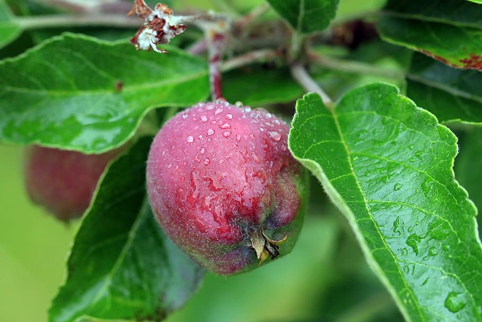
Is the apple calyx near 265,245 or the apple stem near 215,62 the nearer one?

the apple calyx

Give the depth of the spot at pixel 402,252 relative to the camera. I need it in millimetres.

roughly 200 millimetres

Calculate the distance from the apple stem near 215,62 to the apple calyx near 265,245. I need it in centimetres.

roughly 6.8 centimetres

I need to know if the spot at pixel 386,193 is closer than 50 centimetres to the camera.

yes

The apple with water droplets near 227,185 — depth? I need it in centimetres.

roughly 20.7 centimetres

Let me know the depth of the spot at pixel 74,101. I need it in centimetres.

roughly 25.8 centimetres

